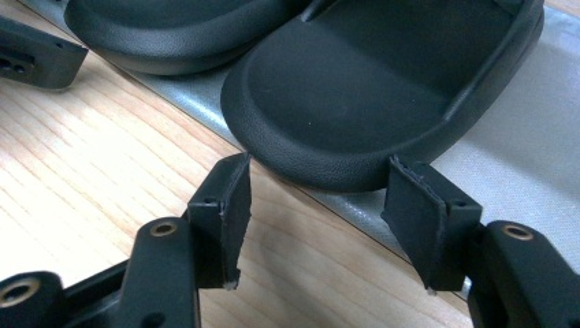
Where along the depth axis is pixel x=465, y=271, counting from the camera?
Close to 7.1 cm.

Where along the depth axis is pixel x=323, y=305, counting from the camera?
Close to 10.6 cm.

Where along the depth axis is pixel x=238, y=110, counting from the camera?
Close to 10.3 cm.

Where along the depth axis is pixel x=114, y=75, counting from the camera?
Close to 15.2 cm.

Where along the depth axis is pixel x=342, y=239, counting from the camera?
Close to 12.1 cm.

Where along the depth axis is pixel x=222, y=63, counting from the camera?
Close to 14.1 cm.

